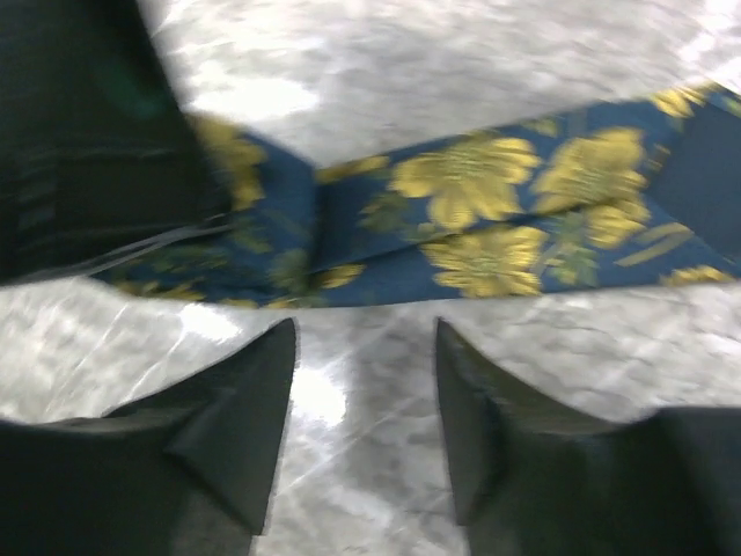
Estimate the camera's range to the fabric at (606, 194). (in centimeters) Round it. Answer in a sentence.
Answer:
From the viewpoint of this photo, the fabric at (606, 194) is 16 cm away.
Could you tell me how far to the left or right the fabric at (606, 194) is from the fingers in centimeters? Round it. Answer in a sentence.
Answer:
The arm's lateral step to align the jaws with the fabric at (606, 194) is 8 cm to the right.
